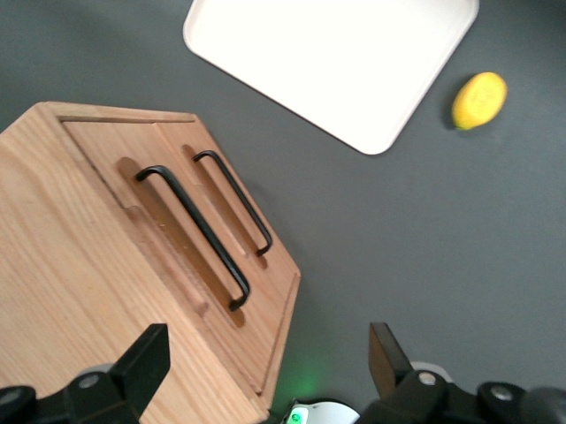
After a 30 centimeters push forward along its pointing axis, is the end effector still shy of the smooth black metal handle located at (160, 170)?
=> No
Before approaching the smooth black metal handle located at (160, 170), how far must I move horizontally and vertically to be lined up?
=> Left 11 centimeters, then up 7 centimeters
